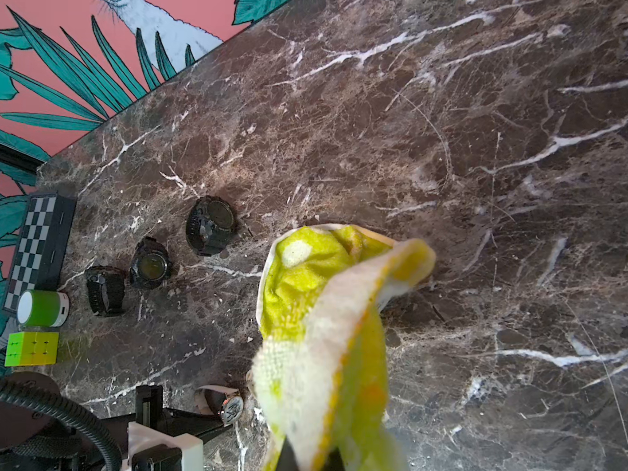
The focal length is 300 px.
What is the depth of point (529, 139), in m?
0.270
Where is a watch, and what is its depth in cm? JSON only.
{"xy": [210, 225], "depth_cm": 37.7}
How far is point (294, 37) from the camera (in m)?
0.420
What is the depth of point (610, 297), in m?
0.229
